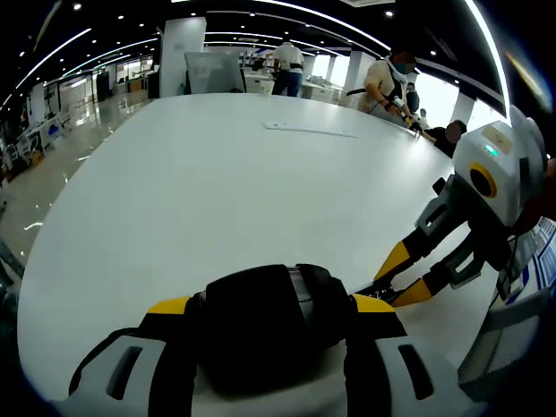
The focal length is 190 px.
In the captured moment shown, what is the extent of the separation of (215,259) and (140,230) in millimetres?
99

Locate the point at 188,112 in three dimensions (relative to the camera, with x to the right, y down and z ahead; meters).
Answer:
(-0.292, -0.318, 0.514)

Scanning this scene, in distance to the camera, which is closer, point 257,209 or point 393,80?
point 257,209

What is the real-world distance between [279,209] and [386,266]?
0.141m

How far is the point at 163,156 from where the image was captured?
0.292 metres

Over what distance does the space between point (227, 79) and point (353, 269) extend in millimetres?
1217

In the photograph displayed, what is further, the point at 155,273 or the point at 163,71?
the point at 163,71

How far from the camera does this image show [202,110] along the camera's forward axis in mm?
537

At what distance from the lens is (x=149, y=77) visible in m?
2.648

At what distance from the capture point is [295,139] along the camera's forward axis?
427mm

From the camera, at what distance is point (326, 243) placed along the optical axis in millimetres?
205

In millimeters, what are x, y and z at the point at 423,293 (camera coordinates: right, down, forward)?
(130, 75, 119)

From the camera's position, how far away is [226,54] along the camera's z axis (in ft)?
2.778

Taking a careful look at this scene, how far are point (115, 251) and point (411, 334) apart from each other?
32.4cm

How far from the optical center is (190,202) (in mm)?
218

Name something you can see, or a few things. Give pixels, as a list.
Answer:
- black tape measure case (263, 342)

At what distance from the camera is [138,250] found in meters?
0.154

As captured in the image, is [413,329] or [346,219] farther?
[346,219]
